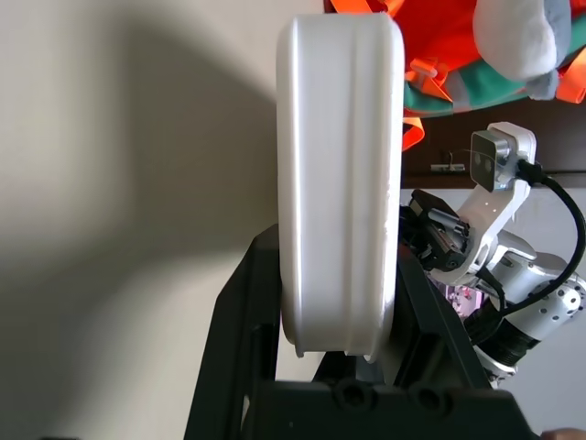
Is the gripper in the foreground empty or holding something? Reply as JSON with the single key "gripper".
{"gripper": "holding something"}
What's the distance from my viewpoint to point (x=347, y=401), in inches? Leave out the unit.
2.4
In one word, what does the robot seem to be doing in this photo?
Grasping
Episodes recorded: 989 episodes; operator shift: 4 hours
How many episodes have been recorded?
989 episodes
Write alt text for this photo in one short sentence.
A wrist-camera view of black gripper jaws around a white plastic object, with a second robot arm and a colourful plush item behind.
